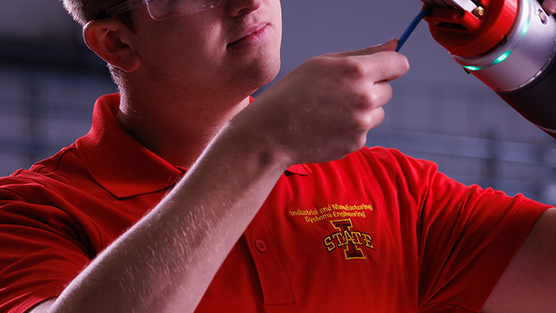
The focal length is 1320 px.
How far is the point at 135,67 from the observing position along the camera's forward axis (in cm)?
142

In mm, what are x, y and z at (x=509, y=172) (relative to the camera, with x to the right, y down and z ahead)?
(1127, 78, 6562)

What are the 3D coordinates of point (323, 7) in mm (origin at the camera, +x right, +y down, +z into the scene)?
(209, -693, 6195)

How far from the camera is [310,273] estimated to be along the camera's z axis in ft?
4.19

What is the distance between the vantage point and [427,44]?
6474mm

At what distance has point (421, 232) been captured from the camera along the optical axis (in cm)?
142

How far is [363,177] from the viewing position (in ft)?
4.63

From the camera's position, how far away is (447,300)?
1.42 metres

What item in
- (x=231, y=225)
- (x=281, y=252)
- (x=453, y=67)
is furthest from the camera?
(x=453, y=67)

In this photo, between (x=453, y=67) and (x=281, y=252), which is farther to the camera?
(x=453, y=67)

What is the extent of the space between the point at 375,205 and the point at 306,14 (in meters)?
4.83

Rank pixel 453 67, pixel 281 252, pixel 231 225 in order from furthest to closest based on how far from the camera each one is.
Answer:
pixel 453 67 → pixel 281 252 → pixel 231 225

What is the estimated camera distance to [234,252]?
1268mm

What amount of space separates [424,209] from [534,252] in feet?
0.44

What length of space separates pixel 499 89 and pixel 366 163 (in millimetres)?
349

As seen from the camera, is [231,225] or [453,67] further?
[453,67]

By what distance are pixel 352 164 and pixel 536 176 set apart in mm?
5328

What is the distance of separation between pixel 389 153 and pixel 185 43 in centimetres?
28

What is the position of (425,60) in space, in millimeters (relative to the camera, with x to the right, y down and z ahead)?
(706, -460, 6448)

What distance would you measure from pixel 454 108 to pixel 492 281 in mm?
5184

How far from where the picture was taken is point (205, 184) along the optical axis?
105 centimetres

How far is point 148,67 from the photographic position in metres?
1.40

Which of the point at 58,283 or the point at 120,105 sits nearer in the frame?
the point at 58,283
